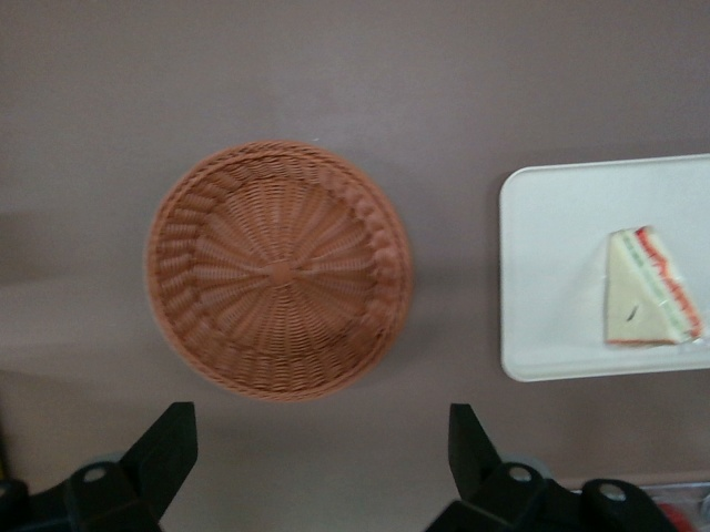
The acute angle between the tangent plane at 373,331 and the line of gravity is 36°.
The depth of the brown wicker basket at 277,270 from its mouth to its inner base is 4.5 cm.
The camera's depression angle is 80°.
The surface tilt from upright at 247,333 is 87°.
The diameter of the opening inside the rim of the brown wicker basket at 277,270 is 27.3 cm.
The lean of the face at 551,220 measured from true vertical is 89°.
